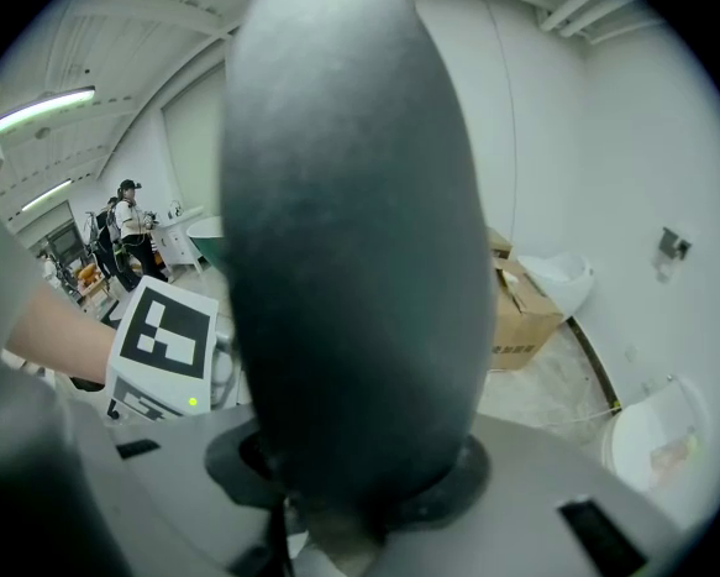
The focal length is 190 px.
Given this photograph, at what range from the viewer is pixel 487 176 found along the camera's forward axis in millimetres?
1255

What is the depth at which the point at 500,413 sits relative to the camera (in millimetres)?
722

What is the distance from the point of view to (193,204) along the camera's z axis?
2.05m

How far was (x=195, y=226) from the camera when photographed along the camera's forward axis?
1.50 metres

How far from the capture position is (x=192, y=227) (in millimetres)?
1463

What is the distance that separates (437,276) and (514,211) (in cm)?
196.3

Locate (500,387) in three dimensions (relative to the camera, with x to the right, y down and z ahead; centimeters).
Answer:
(80.6, 54.6, 83.8)

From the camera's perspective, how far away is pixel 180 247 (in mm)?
1825

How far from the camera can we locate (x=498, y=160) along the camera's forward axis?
45.66 inches

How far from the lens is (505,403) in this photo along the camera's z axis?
76.0 centimetres

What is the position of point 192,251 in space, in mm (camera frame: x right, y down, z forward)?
(-2132, -505, 1857)

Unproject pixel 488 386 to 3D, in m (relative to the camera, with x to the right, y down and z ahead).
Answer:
(0.726, 0.534, 0.854)

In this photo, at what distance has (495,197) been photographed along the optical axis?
1321mm
